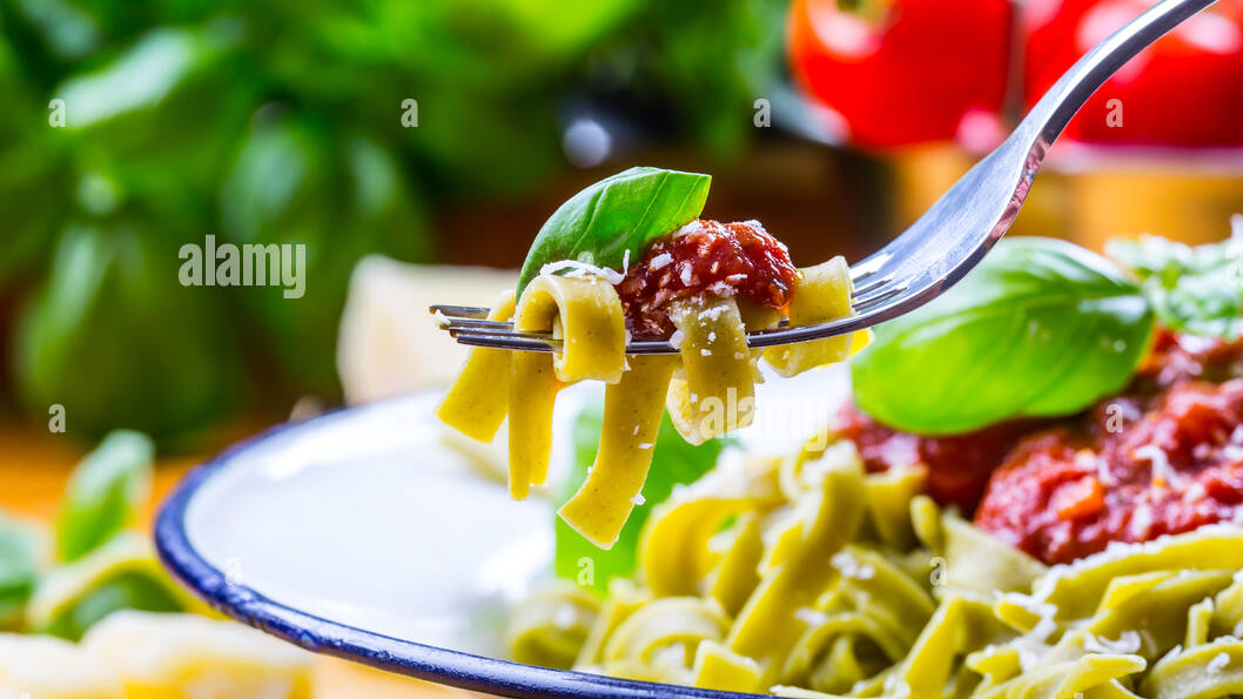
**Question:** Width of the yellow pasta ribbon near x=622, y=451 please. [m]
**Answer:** 0.007

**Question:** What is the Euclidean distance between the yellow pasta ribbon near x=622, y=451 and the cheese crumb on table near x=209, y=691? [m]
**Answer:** 0.110

